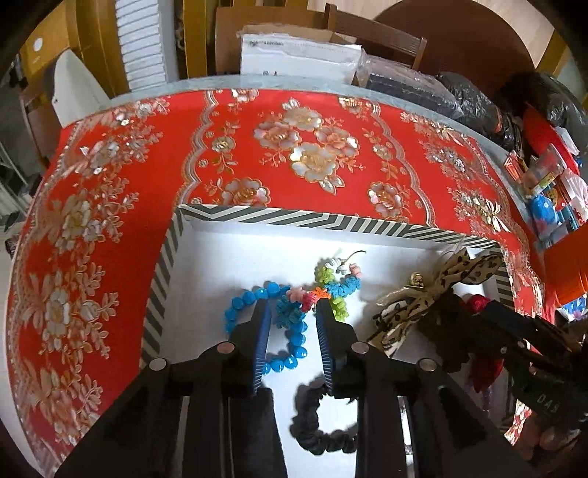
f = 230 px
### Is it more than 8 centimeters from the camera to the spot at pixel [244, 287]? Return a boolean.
true

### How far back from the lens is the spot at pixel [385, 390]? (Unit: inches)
around 2.1 inches

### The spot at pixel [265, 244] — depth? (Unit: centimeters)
around 17.7 centimeters

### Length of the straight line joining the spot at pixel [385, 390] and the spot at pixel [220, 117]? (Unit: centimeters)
around 31.7 centimeters

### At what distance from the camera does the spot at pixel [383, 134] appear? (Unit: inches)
around 11.2 inches

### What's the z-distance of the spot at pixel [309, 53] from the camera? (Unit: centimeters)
around 34.0 centimeters

